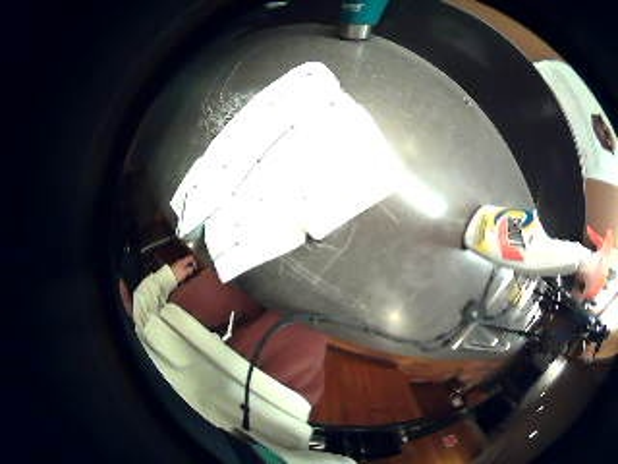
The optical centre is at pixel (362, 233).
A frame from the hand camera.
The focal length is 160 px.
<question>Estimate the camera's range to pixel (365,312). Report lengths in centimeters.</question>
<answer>~28.1 centimeters.</answer>
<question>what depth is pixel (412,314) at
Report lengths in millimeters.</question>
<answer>~295 millimeters.</answer>
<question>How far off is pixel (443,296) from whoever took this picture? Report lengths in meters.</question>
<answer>~0.299 meters.</answer>
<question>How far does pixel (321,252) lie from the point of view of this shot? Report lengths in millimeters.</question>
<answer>~252 millimeters.</answer>
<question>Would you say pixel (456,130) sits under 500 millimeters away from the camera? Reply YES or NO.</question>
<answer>YES.</answer>
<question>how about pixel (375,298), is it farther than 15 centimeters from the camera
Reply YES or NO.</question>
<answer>YES.</answer>
